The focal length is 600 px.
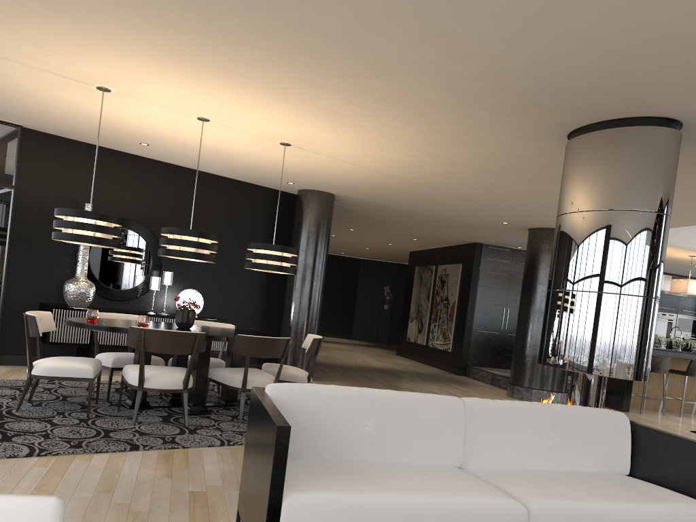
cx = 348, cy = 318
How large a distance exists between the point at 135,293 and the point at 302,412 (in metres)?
5.73

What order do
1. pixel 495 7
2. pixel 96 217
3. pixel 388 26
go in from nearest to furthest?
pixel 495 7
pixel 388 26
pixel 96 217

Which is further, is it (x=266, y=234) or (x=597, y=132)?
(x=266, y=234)

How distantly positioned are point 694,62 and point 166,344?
4019mm

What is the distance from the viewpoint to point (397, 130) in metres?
5.24

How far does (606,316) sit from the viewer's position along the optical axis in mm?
4262

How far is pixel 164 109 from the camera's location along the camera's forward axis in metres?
5.44

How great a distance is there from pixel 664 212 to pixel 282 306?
591 cm

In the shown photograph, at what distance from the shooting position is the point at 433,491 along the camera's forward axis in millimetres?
2292

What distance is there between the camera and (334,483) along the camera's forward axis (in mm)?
2256

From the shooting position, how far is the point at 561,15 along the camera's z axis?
2983mm

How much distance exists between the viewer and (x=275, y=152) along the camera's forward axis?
6586mm

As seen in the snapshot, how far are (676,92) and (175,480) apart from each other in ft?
12.8

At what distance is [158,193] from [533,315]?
19.2 feet

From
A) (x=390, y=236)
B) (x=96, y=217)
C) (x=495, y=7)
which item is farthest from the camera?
(x=390, y=236)

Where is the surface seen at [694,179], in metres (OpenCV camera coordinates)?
(3.26, -1.30, 5.64)

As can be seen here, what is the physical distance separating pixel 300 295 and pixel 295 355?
86 centimetres

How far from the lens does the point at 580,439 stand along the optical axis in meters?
3.04

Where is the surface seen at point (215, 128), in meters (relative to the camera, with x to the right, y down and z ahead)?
(-1.29, -1.86, 5.87)

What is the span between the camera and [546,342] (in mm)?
4696

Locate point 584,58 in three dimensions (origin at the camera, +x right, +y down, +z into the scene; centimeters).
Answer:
(135, -148, 342)

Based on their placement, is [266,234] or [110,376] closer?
[110,376]

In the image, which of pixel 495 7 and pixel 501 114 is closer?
pixel 495 7
